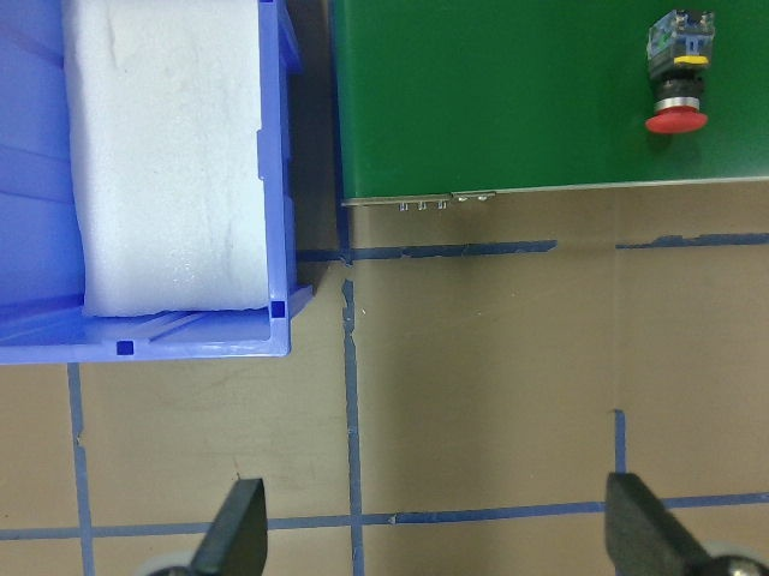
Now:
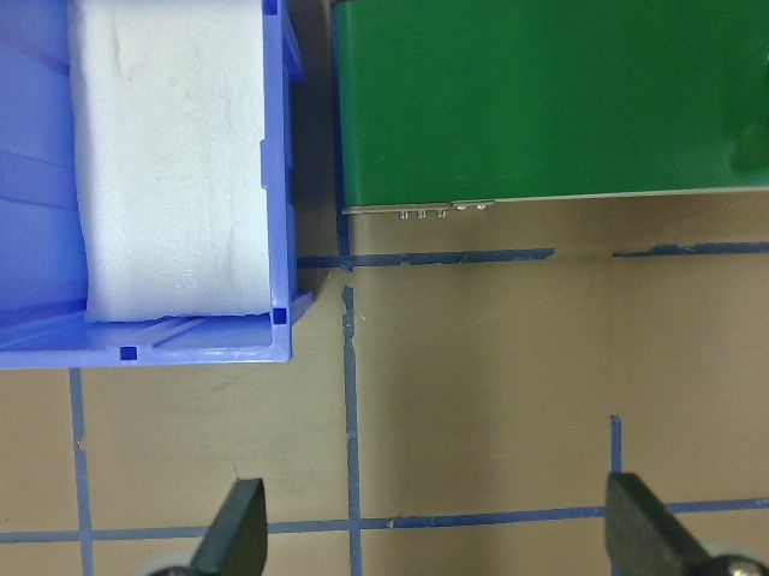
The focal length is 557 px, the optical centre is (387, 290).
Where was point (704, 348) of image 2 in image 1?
[710, 341]
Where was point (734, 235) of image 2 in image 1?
[740, 226]
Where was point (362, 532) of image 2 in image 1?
[363, 527]
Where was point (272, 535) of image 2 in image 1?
[272, 532]
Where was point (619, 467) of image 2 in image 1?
[623, 462]
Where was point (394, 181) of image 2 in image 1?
[394, 172]
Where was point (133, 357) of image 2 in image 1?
[130, 351]
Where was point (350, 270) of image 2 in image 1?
[350, 263]
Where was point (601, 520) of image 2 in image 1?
[602, 518]
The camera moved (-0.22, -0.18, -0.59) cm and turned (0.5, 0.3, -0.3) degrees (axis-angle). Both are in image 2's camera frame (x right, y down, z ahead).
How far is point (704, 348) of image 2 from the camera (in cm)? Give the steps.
Same point in image 1: (710, 341)
Lens distortion: small
With the camera's turn undone = (710, 341) rotated by (-0.5, -0.3, 0.3) degrees = (706, 347)
Disparity in x = 706 − 704 = 2 px, too small to triangulate
Depth ≈ 50.3 cm
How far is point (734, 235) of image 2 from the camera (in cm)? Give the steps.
Same point in image 1: (740, 226)
Lens distortion: small
With the camera's turn undone = (740, 226) rotated by (-0.5, -0.3, 0.3) degrees = (736, 233)
Disparity in x = 736 − 734 = 2 px, too small to triangulate
Depth ≈ 49.7 cm
